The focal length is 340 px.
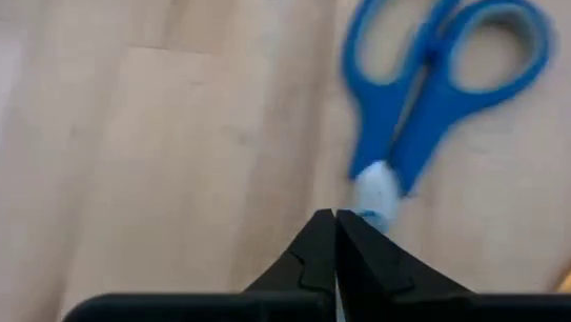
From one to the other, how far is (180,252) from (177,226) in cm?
1.0

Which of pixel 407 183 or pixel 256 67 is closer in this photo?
pixel 407 183

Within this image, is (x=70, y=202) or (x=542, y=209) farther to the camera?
(x=70, y=202)

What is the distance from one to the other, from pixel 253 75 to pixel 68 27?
9.2cm

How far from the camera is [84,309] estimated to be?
1.41 inches

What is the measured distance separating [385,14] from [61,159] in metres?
0.152

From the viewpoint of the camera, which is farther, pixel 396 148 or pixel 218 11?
pixel 218 11

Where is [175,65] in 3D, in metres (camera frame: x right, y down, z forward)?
(-0.048, -0.042, 0.151)

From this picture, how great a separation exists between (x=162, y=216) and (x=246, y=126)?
5.0 cm

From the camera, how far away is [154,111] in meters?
0.148

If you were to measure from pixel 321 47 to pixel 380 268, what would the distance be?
105 millimetres

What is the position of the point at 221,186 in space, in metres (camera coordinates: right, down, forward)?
(-0.026, 0.010, 0.139)

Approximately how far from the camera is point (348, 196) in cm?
13.1

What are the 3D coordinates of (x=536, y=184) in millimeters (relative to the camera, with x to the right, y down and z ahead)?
(96, 9, 125)

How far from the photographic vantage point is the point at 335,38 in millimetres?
144

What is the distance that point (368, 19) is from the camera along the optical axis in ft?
0.465

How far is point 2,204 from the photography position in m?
0.148

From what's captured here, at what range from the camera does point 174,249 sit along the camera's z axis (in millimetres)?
136

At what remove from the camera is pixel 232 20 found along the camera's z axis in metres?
0.151

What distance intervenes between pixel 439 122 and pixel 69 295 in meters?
0.160

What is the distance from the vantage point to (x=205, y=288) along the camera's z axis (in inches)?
5.17
